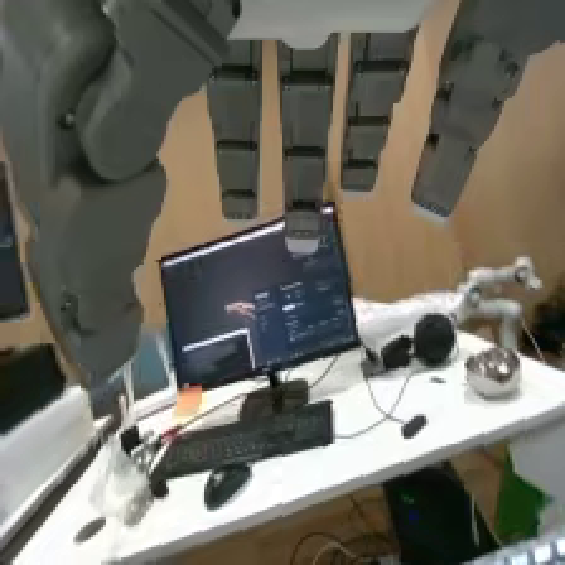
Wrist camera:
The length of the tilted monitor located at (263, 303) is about 53.6 centimeters.
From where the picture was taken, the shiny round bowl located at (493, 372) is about 75.5 centimeters away.
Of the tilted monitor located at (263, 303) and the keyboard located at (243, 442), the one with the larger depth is the tilted monitor.
